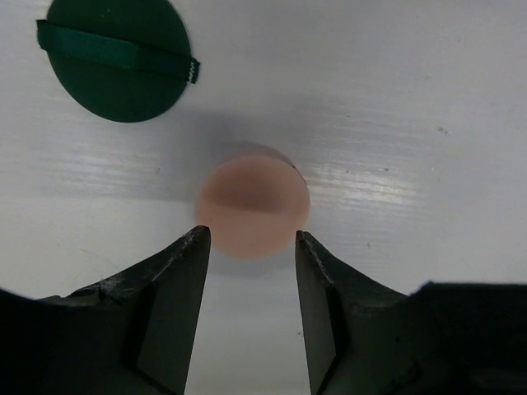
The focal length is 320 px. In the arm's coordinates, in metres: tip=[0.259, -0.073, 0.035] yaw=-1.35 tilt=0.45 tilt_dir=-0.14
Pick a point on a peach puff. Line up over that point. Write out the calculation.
Peach puff: pixel (254, 197)
Going straight down, the gripper lands at: (245, 215)
Error right in the image ≈ 0.004 m
Error up in the image ≈ 0.010 m
Image right, in the arm's axes = (cos(yaw), sin(yaw)) = (cos(-1.35), sin(-1.35)) = (0.219, -0.976)
Image up, in the arm's axes = (-sin(yaw), cos(yaw)) = (0.976, 0.219)
Move = error right * image right + error up * image up = 0.004 * (0.219, -0.976) + 0.010 * (0.976, 0.219) = (0.011, -0.002) m
Target = tip + move = (0.259, -0.073) + (0.011, -0.002) = (0.270, -0.075) m
Length of the move = sqrt(0.011^2 + (-0.002)^2) = 0.011 m
Already lined up (within 0.02 m)? 0.011 < 0.02, so yes
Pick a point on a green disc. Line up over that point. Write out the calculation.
Green disc: pixel (115, 62)
Going straight down, the gripper lands at: (245, 215)
Error right in the image ≈ -0.049 m
Error up in the image ≈ 0.075 m
Image right, in the arm's axes = (cos(yaw), sin(yaw)) = (cos(-1.35), sin(-1.35)) = (0.219, -0.976)
Image up, in the arm's axes = (-sin(yaw), cos(yaw)) = (0.976, 0.219)
Move = error right * image right + error up * image up = -0.049 * (0.219, -0.976) + 0.075 * (0.976, 0.219) = (0.062, 0.064) m
Target = tip + move = (0.259, -0.073) + (0.062, 0.064) = (0.321, -0.009) m
Length of the move = sqrt(0.062^2 + 0.064^2) = 0.089 m
Already lined up (within 0.02 m)? 0.089 >= 0.02, so no
